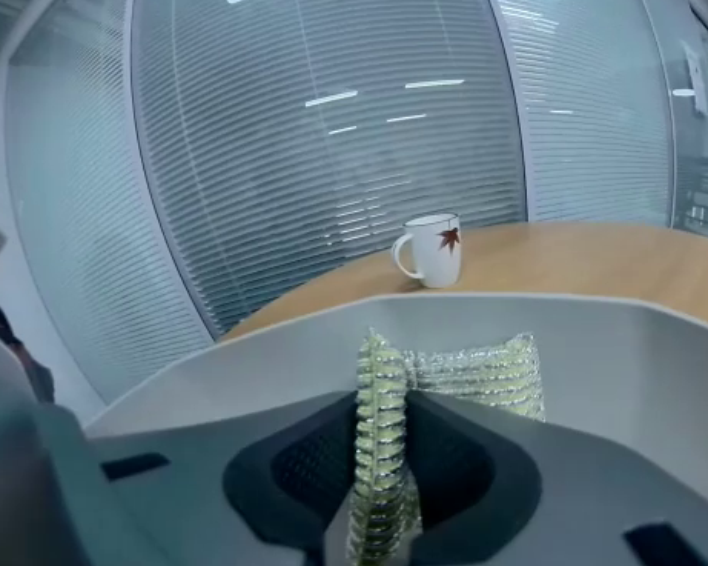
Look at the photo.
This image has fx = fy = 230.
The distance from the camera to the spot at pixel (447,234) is 272 mm.
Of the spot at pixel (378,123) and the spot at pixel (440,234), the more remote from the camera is the spot at pixel (378,123).
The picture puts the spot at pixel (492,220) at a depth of 598 mm.
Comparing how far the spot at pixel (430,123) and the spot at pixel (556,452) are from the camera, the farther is the spot at pixel (430,123).
